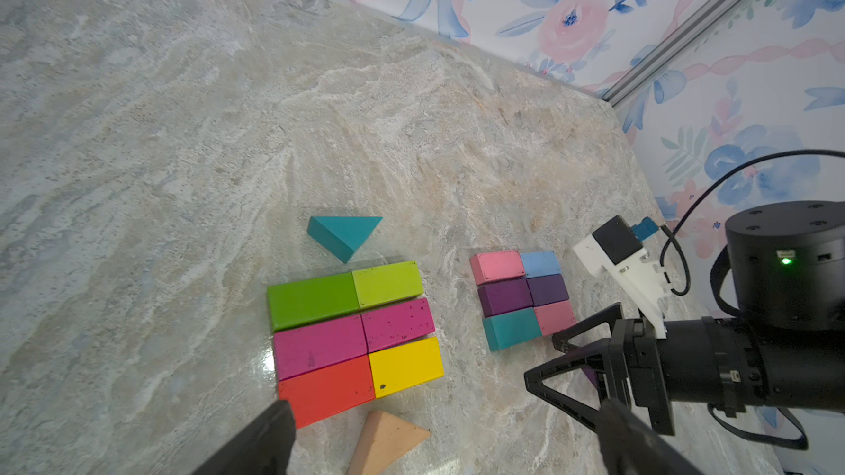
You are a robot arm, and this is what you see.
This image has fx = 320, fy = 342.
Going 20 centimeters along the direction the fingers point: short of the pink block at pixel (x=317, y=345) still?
no

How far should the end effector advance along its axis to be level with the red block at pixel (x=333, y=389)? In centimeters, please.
8.8 centimeters

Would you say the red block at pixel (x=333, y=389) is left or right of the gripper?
left

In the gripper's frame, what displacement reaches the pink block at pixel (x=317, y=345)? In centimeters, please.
left by 9.2 centimeters; down by 8.1 centimeters; forward by 10.4 centimeters

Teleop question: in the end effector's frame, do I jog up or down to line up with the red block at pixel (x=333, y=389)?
down

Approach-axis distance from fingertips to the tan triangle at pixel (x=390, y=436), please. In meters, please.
0.070 meters

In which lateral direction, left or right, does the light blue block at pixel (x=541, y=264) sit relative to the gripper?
right

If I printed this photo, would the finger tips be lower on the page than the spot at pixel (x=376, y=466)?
no

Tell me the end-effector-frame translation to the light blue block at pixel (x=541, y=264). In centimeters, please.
right by 11.1 centimeters; down by 11.5 centimeters; forward by 25.6 centimeters

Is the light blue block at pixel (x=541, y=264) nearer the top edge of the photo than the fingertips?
yes

